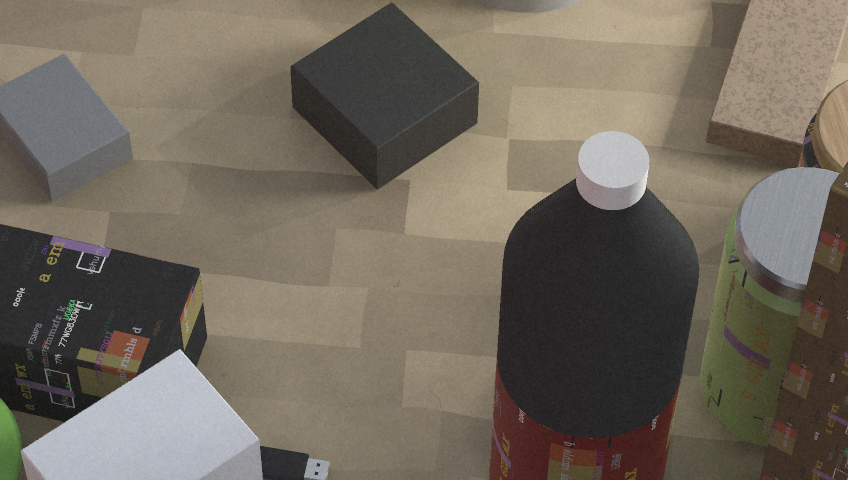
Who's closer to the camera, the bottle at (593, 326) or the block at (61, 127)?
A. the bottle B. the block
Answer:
A
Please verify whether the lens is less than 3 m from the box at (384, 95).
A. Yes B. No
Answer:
A
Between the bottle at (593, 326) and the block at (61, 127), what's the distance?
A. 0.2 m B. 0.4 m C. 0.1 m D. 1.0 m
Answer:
B
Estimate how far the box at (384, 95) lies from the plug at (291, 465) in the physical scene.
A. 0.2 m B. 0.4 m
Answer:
A
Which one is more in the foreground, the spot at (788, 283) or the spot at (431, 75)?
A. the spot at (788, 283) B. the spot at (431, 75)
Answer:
A
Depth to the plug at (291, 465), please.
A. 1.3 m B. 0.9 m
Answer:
A
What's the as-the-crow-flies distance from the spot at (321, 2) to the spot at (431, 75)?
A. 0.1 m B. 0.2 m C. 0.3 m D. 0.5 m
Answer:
A
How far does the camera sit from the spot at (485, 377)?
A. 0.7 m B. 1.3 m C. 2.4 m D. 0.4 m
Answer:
B
